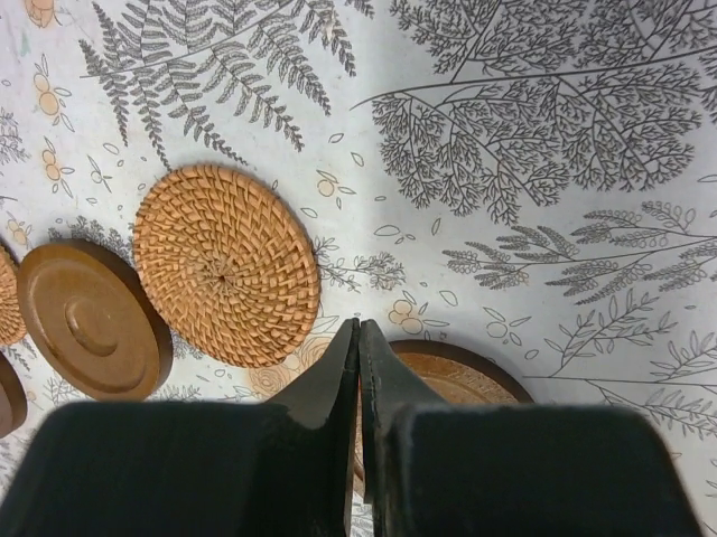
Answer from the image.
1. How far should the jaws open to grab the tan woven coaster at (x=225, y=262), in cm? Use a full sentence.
From the image, the width of the tan woven coaster at (x=225, y=262) is estimated at 10.3 cm.
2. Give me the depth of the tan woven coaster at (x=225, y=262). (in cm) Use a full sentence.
In camera coordinates, the tan woven coaster at (x=225, y=262) has a depth of 21.3 cm.
